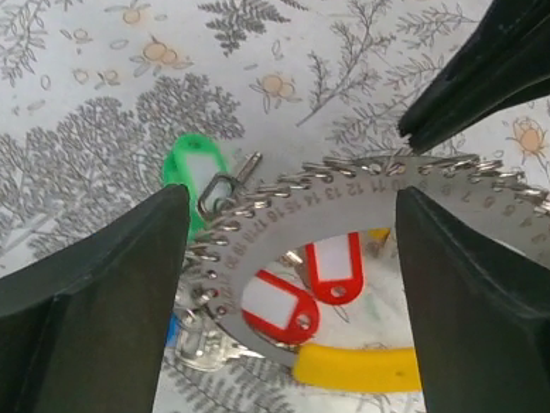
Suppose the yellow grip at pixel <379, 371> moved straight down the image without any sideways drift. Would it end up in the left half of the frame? No
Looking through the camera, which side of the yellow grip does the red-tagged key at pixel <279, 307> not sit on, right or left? Right
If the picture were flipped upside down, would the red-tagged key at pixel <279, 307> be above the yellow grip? No
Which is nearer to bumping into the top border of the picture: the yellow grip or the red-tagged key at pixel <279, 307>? The red-tagged key
